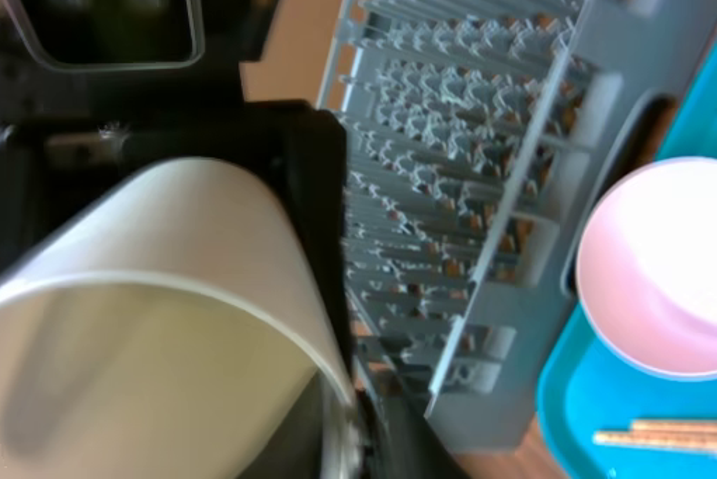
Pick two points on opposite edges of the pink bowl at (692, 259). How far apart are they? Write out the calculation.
Actual size: about 11.8 cm
Edge pixels: (691, 158), (691, 379)
Size in the image = 379 - 158 = 221 px
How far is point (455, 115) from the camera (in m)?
0.517
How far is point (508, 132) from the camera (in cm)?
42.6
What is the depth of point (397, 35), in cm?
65.7
